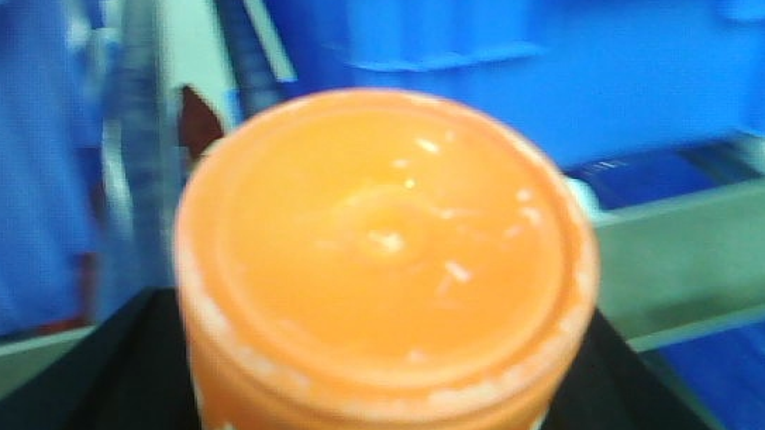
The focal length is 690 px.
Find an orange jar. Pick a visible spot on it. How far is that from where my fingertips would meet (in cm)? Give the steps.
Where the fingertips would meet: pixel (351, 303), depth ≈ 12.0 cm
Orange jar: pixel (388, 248), depth ≈ 8.2 cm
Forward = object depth − fingertip depth = 8.2 − 12.0 = -3.8 cm
Right of the fingertips ≈ 0.4 cm
Down from the fingertips ≈ -1.6 cm
Distance = √(forward² + right² + down²) = √((-3.8)² + 0.4² + (-1.6)²) = 4.1 cm
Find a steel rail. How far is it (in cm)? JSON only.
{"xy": [705, 248], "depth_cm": 37.4}
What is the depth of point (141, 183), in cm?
37.5
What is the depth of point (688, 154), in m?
0.467
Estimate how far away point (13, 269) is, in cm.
29.6
